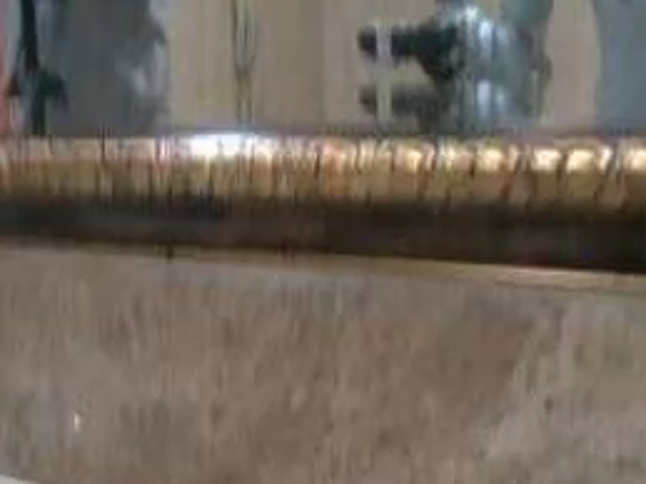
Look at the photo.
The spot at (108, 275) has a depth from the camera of 48.0 centimetres.
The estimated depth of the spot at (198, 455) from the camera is 46.7 centimetres.
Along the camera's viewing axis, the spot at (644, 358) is 36.7 centimetres out.
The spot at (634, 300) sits 36.6 centimetres from the camera.
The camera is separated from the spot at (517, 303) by 38.7 centimetres.
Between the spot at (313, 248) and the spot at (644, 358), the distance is 16.5 centimetres.
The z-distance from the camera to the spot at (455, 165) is 38.0 centimetres.
